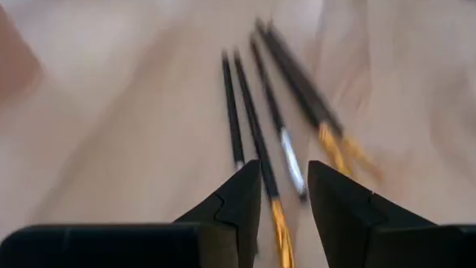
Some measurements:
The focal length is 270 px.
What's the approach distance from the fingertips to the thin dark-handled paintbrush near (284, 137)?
Along the tool axis, the thin dark-handled paintbrush near (284, 137) sits beyond the tool tip by 8.1 cm.
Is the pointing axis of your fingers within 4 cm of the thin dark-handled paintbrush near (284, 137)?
yes
